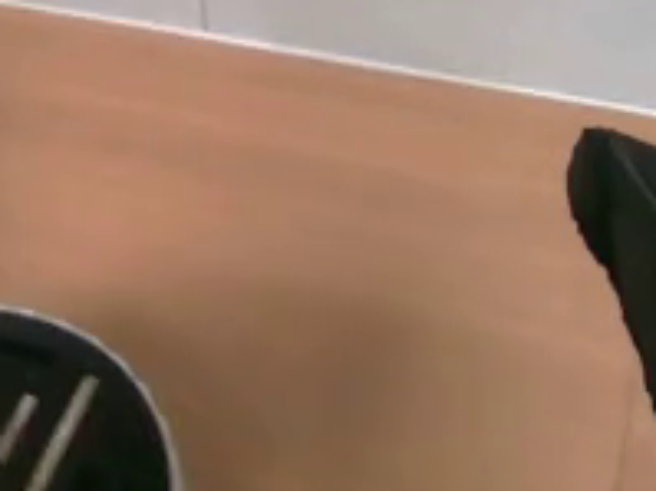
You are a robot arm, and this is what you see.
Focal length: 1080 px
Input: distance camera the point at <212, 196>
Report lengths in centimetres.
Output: 69
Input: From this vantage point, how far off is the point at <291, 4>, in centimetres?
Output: 73
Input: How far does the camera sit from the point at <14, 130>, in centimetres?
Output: 73
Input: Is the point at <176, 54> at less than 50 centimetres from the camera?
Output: No
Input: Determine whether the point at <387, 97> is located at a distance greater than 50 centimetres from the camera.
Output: Yes
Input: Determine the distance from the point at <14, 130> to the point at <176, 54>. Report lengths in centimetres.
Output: 13
